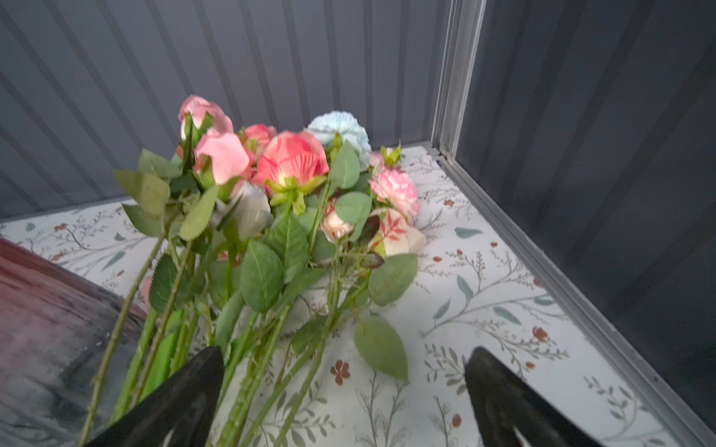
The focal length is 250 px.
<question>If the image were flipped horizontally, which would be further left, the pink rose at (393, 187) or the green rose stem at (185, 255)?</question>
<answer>the pink rose</answer>
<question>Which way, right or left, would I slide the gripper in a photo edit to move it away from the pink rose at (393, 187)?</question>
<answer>left</answer>
